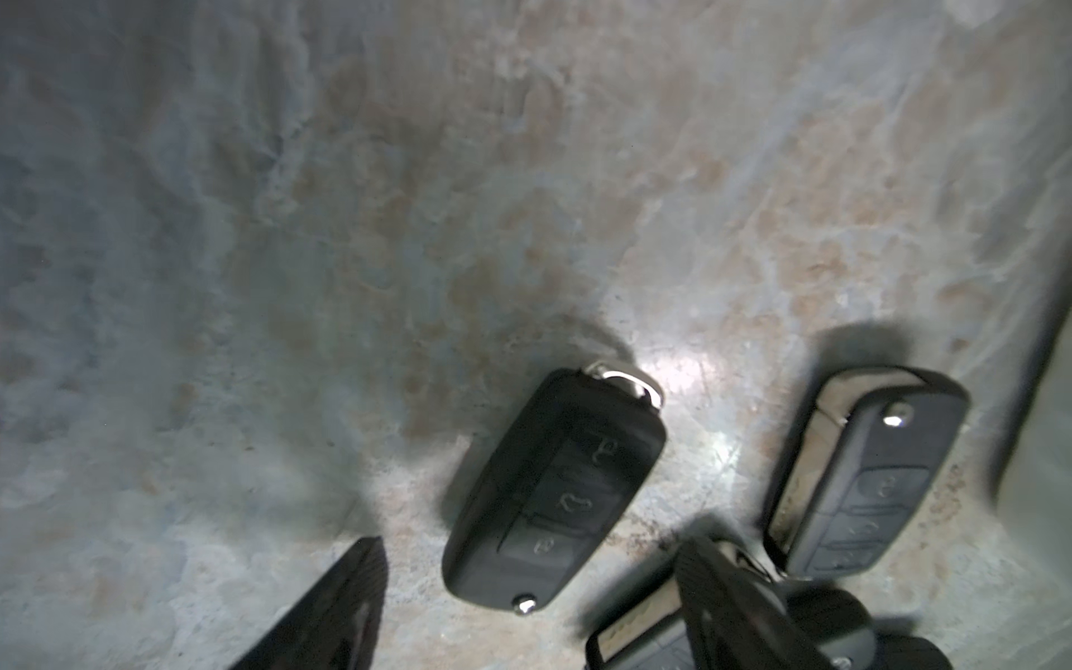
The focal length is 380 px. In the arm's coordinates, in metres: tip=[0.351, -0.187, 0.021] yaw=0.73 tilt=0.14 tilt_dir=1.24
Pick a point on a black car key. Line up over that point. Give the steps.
Black car key: at (554, 492)
Spot straight below the gripper: (530, 552)
Error right in the image ≈ 0.005 m
Error up in the image ≈ 0.021 m
Image right, in the arm's axes = (cos(yaw), sin(yaw)) = (cos(0.73), sin(0.73)) = (0.745, 0.667)
Image up, in the arm's axes = (-sin(yaw), cos(yaw)) = (-0.667, 0.745)
Move = error right * image right + error up * image up = 0.005 * (0.745, 0.667) + 0.021 * (-0.667, 0.745) = (-0.010, 0.019) m
Goal = tip + move = (0.351, -0.187) + (-0.010, 0.019) = (0.341, -0.168) m
Length of the move = sqrt((-0.010)^2 + 0.019^2) = 0.021 m
Lined up before moving (within 0.02 m)? 0.021 >= 0.02, so no
